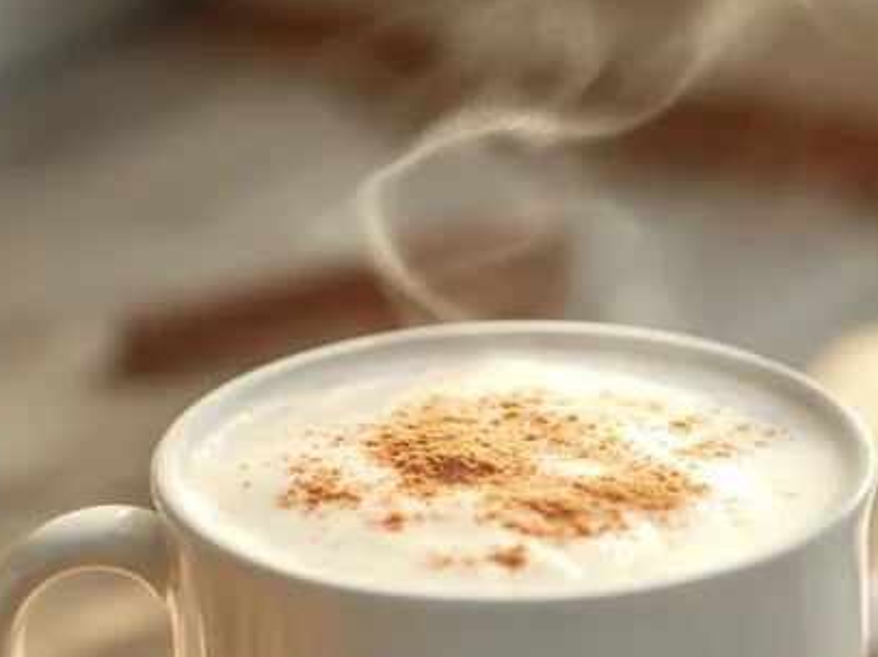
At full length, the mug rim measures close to 9 centimetres.
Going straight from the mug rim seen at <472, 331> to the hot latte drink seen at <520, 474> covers 5 centimetres.
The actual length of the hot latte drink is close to 9 centimetres.
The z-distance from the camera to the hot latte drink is 51 centimetres.
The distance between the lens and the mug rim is 55 centimetres.
